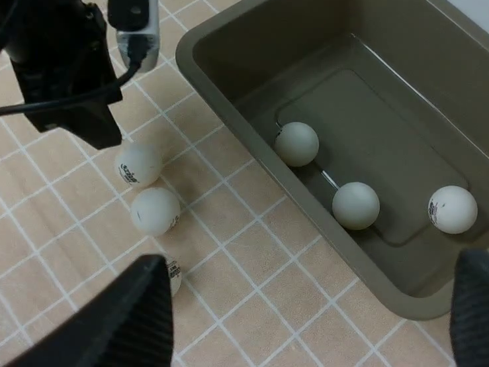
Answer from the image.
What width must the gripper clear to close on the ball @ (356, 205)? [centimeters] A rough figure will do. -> approx. 4 centimeters
